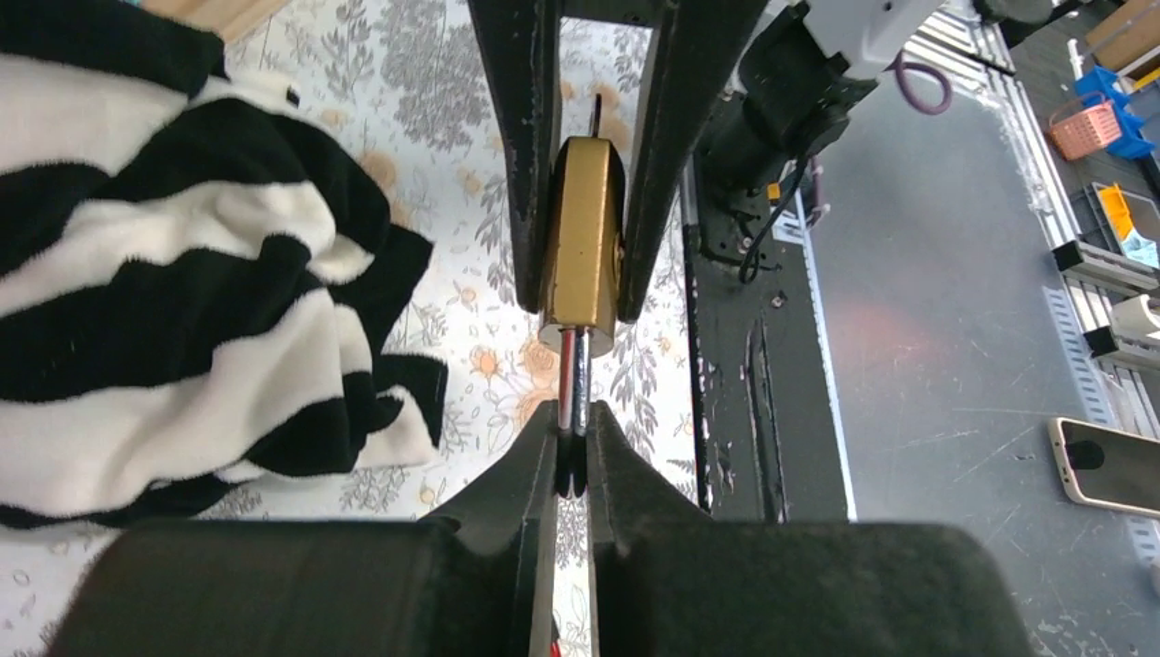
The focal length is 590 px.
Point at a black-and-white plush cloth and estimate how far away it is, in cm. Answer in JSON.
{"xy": [211, 267], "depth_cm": 25.5}
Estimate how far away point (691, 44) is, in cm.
10.2
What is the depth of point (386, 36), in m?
0.452
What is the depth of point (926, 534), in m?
0.034
